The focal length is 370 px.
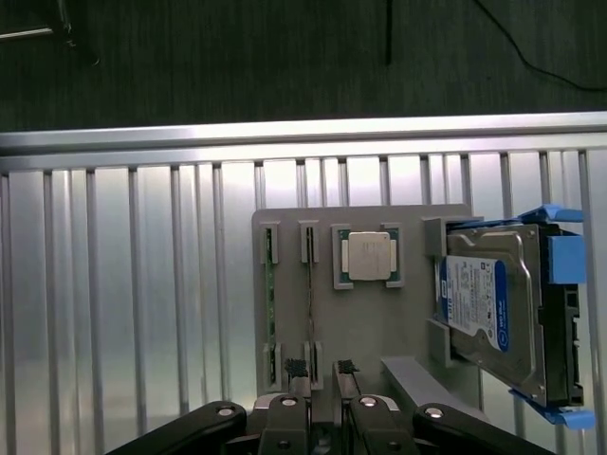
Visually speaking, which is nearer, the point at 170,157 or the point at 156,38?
the point at 170,157

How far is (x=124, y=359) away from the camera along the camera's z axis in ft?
1.12

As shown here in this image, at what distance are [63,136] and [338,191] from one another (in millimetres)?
263

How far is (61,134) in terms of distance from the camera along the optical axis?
346mm

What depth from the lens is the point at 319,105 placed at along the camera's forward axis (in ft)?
4.01

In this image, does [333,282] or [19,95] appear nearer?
[333,282]

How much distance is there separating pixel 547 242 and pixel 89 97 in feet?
4.44

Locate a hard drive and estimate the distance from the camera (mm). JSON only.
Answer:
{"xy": [493, 313], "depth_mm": 248}

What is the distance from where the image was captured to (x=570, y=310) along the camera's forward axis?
0.20m

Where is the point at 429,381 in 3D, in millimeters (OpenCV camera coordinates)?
(99, 117, 291)

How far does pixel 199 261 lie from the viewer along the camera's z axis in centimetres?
34.8

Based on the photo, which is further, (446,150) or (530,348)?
(446,150)

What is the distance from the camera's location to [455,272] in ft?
0.99

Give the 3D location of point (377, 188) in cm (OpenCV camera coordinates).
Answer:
(7.2, -4.2, 35.7)

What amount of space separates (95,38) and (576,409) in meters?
1.49

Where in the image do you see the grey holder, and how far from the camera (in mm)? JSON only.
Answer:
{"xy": [379, 322], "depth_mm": 346}

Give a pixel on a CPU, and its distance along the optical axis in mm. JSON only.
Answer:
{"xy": [368, 256], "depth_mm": 335}

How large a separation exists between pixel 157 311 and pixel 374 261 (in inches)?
8.02

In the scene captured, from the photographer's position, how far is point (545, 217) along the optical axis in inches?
8.11

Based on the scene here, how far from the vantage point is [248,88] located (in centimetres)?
121.4
